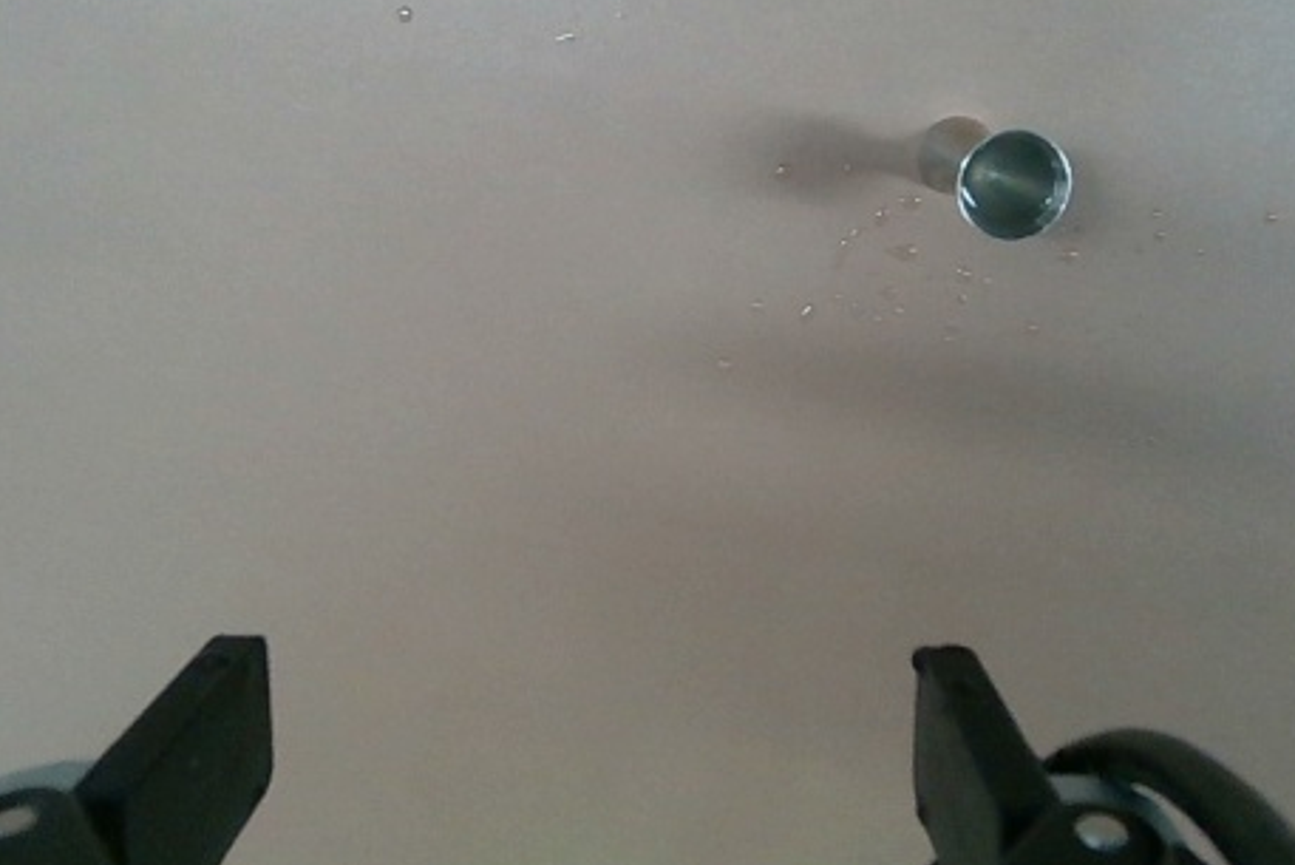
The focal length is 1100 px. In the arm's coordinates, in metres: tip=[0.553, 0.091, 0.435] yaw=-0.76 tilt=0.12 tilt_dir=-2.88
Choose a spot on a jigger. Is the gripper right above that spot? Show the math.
Jigger: at (1013, 180)
Where the gripper would land: (694, 246)
Gap right in the picture ~ 0.142 m
Gap up in the picture ~ 0.045 m
Picture right, in the arm's axes = (cos(yaw), sin(yaw)) = (cos(-0.76), sin(-0.76)) = (0.725, -0.689)
Picture up, in the arm's axes = (-sin(yaw), cos(yaw)) = (0.689, 0.725)
Move = gap right * picture right + gap up * picture up = 0.142 * (0.725, -0.689) + 0.045 * (0.689, 0.725) = (0.134, -0.065) m
New position = tip + move = (0.553, 0.091) + (0.134, -0.065) = (0.687, 0.026) m
Length of the move = sqrt(0.134**2 + (-0.065)**2) = 0.149 m
Lined up (within 0.02 m)? 0.149 >= 0.02, so no
